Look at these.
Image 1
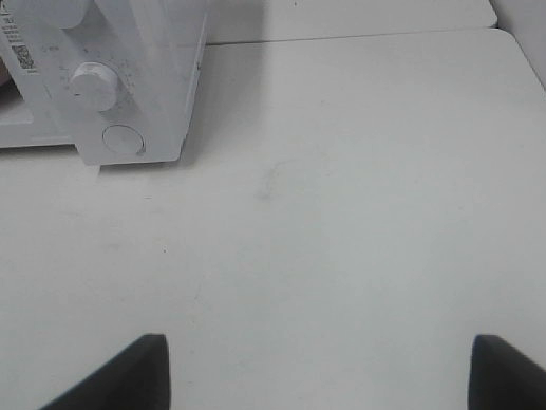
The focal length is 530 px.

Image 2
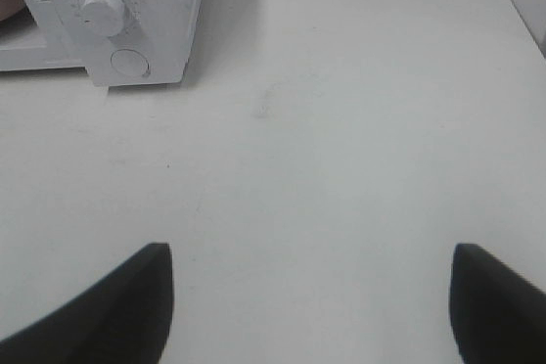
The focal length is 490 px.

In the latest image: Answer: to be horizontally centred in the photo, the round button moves right.
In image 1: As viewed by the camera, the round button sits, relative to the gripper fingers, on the left.
